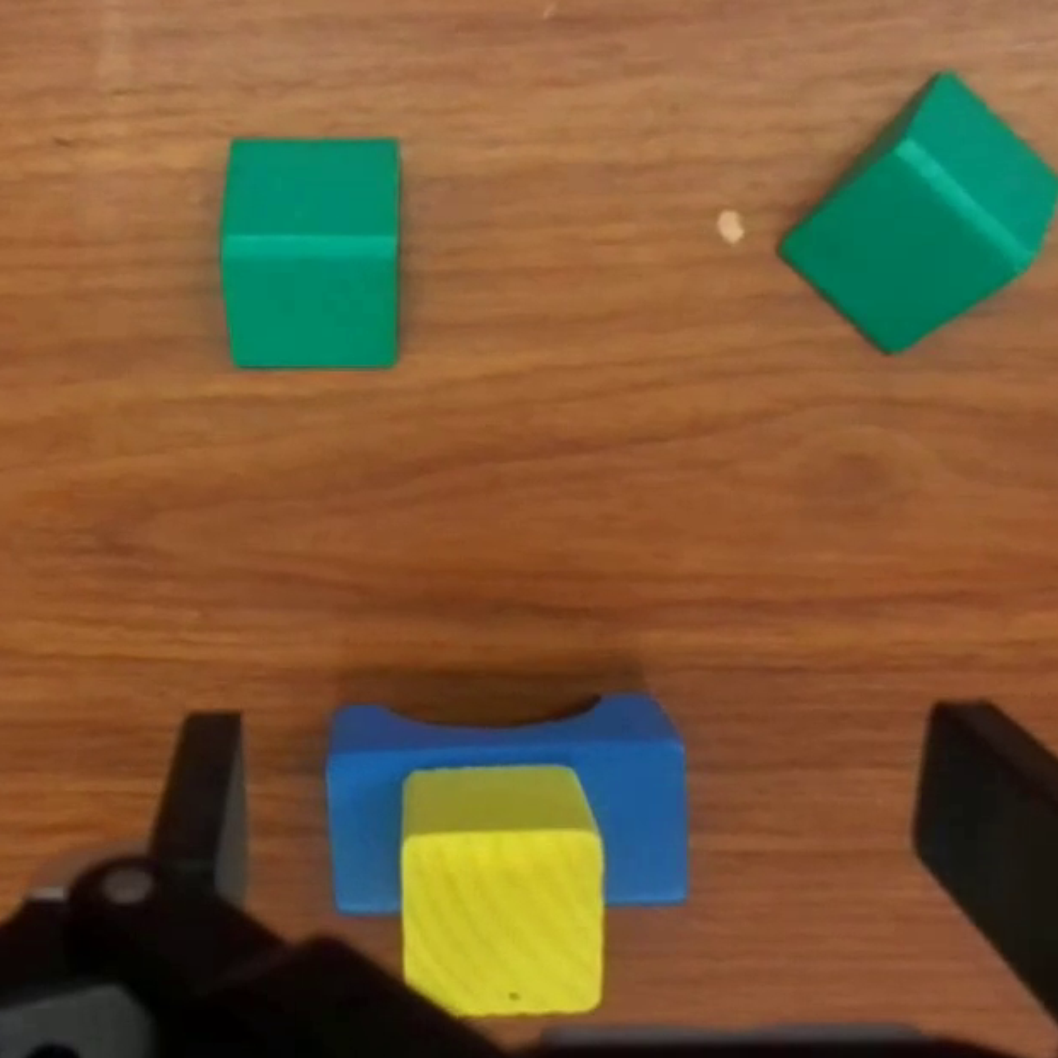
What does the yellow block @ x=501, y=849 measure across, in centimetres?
2.8 centimetres
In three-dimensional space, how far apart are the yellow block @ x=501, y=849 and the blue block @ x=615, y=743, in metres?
0.039 metres
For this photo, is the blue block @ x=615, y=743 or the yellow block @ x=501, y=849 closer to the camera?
The yellow block
